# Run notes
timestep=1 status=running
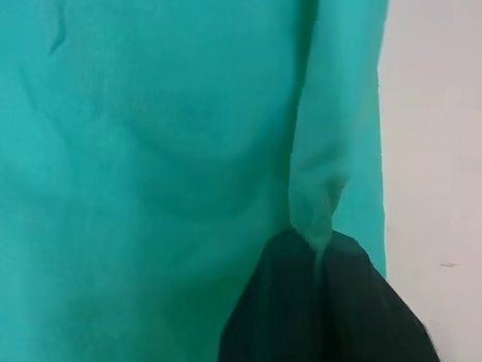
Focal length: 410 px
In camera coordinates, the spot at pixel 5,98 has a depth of 112 mm.
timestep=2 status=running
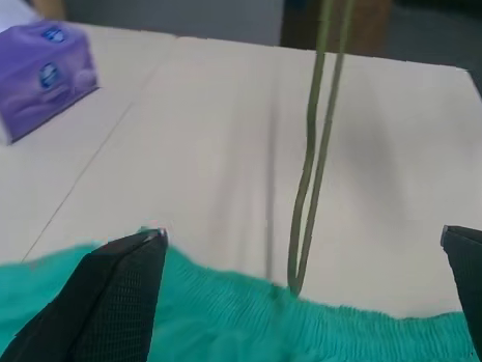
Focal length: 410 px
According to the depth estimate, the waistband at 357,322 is 217 mm from the camera.
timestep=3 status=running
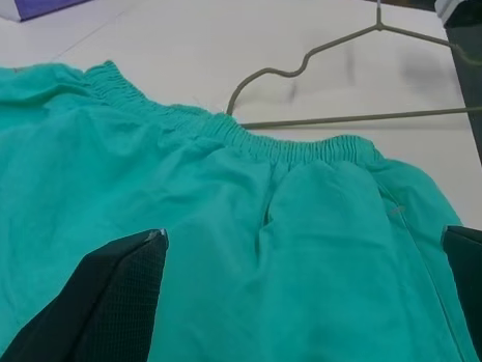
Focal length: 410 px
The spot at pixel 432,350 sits 159 mm from the camera.
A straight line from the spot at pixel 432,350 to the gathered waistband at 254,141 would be 159 mm long.
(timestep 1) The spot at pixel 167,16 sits 110 mm from the camera.
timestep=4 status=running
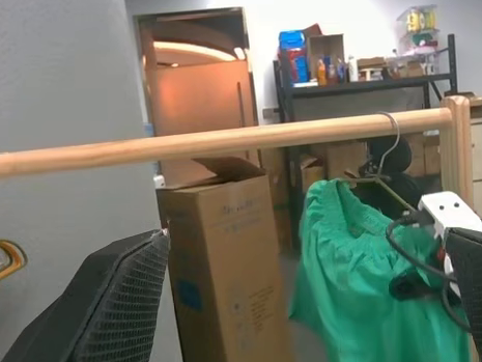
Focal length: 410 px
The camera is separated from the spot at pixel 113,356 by 70 mm.
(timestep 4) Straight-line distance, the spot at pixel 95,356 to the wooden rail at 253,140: 455 mm.
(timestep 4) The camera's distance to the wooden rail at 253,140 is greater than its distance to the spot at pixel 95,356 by 446 mm.
